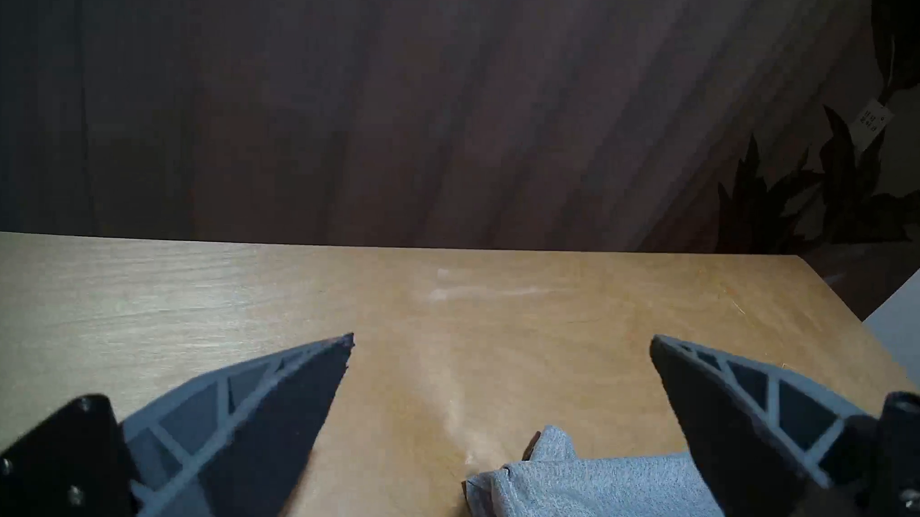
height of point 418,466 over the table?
0.0cm

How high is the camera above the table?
22.5cm

